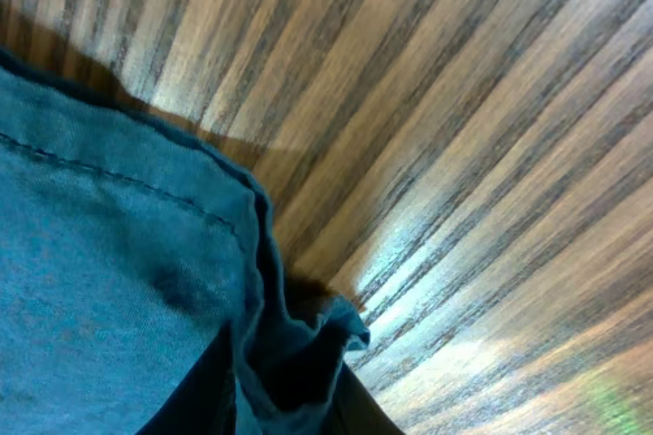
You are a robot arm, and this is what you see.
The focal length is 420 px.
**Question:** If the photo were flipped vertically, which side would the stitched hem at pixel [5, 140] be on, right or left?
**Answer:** left

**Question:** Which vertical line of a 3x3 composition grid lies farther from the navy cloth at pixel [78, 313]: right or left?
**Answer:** right

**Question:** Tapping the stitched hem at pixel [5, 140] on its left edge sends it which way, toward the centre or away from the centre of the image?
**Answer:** toward the centre

